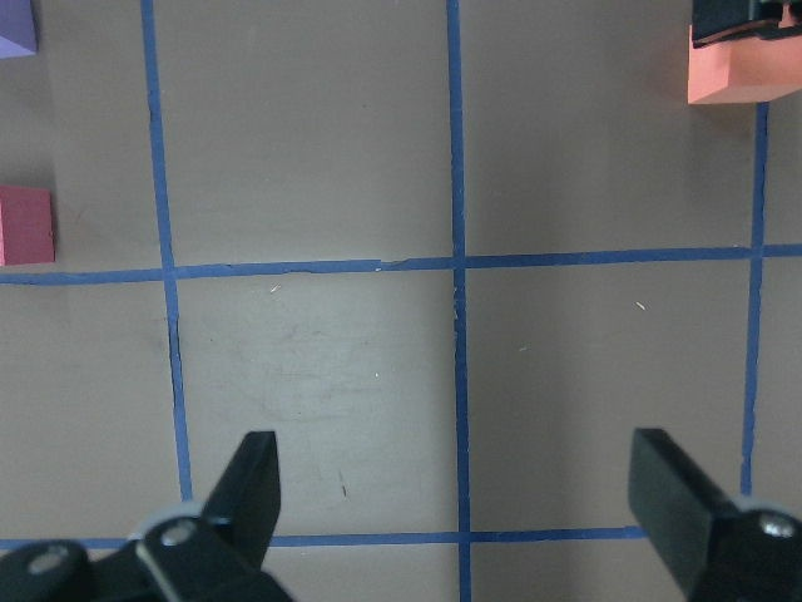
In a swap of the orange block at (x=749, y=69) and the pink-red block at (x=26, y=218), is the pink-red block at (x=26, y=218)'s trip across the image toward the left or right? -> right
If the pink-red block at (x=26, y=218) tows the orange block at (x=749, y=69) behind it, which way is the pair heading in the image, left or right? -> left
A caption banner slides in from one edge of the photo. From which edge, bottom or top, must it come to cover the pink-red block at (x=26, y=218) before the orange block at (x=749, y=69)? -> bottom
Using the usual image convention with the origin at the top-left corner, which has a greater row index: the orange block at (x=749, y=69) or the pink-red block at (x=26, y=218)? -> the pink-red block
